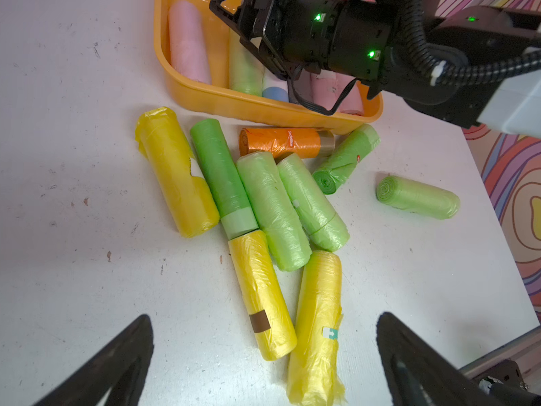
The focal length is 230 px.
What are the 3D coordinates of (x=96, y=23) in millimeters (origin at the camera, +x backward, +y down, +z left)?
(-304, -234, 243)

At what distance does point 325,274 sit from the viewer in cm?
28.6

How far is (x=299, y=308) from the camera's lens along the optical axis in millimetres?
287

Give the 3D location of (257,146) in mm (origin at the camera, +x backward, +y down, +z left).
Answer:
(-305, -71, 18)

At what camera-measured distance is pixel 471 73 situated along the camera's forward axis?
0.15 meters

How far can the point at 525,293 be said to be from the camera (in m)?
0.51

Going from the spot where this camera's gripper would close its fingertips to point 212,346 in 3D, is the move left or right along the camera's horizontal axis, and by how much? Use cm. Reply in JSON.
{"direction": "left", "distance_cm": 6.2}

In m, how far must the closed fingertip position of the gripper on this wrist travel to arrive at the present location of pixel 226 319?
0.20

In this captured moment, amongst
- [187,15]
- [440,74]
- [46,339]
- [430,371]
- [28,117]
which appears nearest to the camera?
[430,371]

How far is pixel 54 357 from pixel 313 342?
0.833 ft

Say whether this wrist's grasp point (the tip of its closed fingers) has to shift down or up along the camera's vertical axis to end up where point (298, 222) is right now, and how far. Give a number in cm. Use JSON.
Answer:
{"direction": "up", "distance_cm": 2.7}

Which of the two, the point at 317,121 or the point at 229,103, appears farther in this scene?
the point at 317,121

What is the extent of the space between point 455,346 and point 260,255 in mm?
385

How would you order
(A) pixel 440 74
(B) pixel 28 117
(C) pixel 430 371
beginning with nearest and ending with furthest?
(C) pixel 430 371
(A) pixel 440 74
(B) pixel 28 117

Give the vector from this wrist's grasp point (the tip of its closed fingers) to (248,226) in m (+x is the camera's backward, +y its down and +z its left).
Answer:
(-0.176, -0.023, 0.023)

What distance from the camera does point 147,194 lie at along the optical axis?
270mm

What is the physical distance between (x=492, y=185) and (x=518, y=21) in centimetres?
59.7

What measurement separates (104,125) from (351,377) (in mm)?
440

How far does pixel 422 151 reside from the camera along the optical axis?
0.51 m

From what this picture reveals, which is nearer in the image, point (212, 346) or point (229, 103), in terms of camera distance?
point (212, 346)

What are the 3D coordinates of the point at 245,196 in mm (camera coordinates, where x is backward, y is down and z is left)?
(-284, -8, 31)

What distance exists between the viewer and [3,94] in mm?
240

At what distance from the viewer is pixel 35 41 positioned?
0.877ft

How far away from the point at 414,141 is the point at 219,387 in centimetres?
55.5

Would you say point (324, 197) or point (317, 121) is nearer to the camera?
point (324, 197)

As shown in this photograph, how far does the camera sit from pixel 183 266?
0.27 m

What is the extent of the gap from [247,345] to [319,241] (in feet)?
0.49
